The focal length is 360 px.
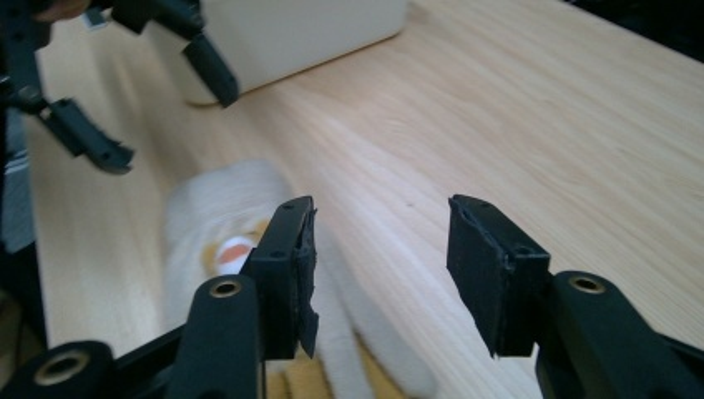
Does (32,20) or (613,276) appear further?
(613,276)

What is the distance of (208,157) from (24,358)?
0.579ft

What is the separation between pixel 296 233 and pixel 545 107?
0.326m

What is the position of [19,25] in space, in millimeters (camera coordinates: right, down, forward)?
(-144, -76, 156)

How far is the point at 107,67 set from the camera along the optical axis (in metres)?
0.368

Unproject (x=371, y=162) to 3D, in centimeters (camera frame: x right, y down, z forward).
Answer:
(1.6, -3.0, 28.6)

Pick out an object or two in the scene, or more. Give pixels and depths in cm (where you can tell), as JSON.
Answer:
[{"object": "glove", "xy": [206, 225]}, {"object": "bin", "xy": [299, 32], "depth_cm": 32.8}]

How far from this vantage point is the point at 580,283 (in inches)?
2.67

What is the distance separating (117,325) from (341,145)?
19.6 cm

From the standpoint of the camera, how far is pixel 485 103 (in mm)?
331

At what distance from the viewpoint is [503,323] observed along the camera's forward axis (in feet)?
0.242

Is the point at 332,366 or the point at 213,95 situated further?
the point at 213,95

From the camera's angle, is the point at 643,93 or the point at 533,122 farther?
the point at 643,93

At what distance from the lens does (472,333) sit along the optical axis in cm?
20.5

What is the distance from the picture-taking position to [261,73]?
0.334 m

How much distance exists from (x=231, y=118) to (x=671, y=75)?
1.415 ft

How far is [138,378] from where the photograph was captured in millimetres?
60

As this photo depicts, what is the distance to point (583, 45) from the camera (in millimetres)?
391
